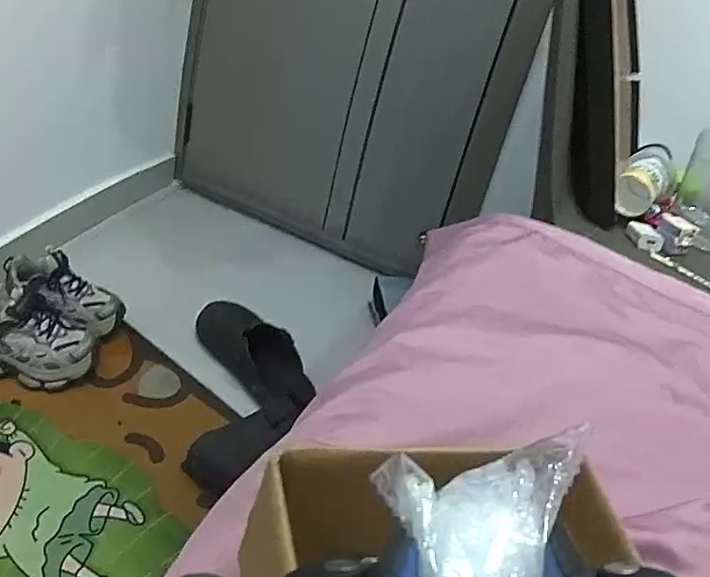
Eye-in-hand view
The surface at [124, 249]: more than 0.6 m from the lens or not? Return a boolean.
true
What's the depth of the surface at [15, 359] in this frame? Reply in plain English.
From where the picture was taken, the surface at [15, 359] is about 0.98 m away.
Estimate depth: the surface at [450, 266]. Reply in plain English.
The surface at [450, 266] has a depth from the camera of 0.62 m.
How far into the scene is the surface at [406, 219], counting from the camera? Reply in plain English.
From the viewpoint of this photo, the surface at [406, 219] is 1.42 m away.
How far off is the surface at [406, 219] from the surface at [333, 45]? Reply in plain English.
Measured point to point, the surface at [333, 45] and the surface at [406, 219] are 0.41 m apart.
Estimate how far from the lens the surface at [314, 201] is. Reply in plain English.
From the viewpoint of this photo, the surface at [314, 201] is 1.52 m away.
Depth estimate for the surface at [333, 45], please. Reply in plain English.
The range from the camera to the surface at [333, 45] is 1.32 m.
In three-dimensional space, how far apart are the surface at [15, 359] and the surface at [46, 240]? Reply in plain English.
The distance from the surface at [15, 359] to the surface at [46, 240] is 0.40 m.
